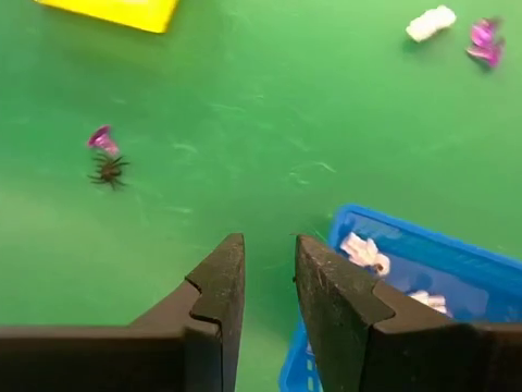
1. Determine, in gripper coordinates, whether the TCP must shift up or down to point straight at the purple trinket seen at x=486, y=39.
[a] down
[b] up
b
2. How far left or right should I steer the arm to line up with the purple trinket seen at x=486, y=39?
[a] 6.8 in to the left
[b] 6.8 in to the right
b
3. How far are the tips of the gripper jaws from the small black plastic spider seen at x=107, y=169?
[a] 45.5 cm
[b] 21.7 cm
b
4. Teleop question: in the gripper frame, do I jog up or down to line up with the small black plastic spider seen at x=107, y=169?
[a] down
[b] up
a
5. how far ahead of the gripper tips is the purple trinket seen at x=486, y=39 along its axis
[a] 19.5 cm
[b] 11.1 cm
a
